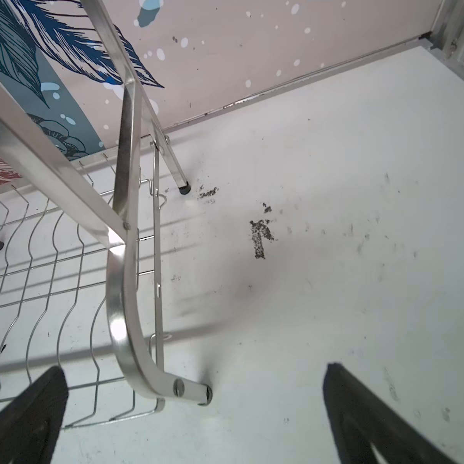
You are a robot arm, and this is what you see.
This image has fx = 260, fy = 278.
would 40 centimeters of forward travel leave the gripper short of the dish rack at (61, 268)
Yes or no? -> No
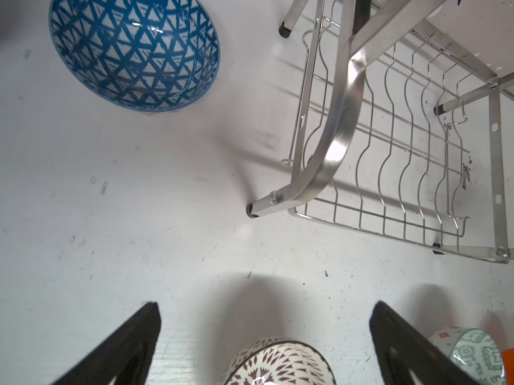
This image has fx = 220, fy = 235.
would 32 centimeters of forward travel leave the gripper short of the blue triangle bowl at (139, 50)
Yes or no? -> No
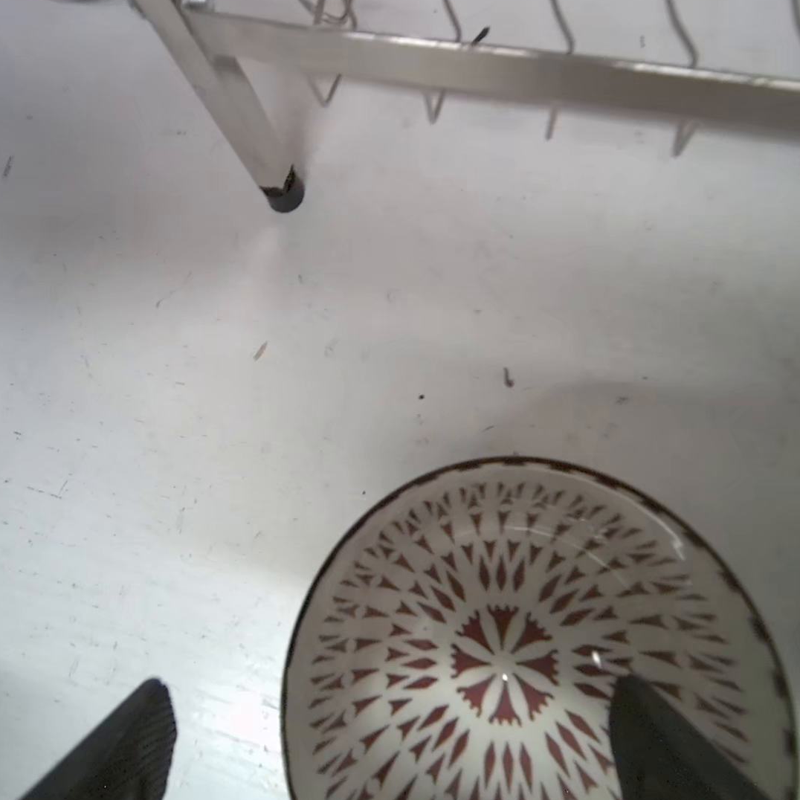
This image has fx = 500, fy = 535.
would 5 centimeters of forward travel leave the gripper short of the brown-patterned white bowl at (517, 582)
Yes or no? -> Yes
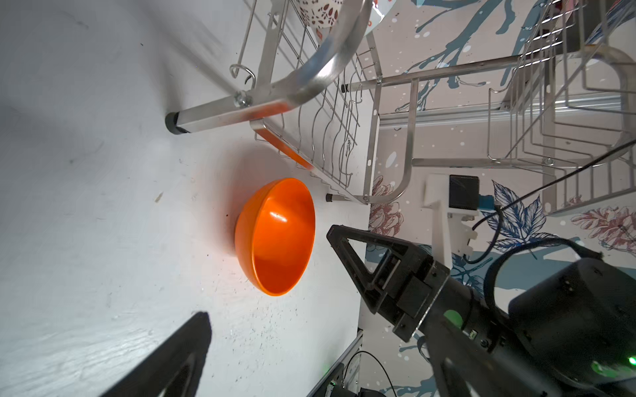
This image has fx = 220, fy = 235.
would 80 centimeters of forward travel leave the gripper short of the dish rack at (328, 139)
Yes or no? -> No
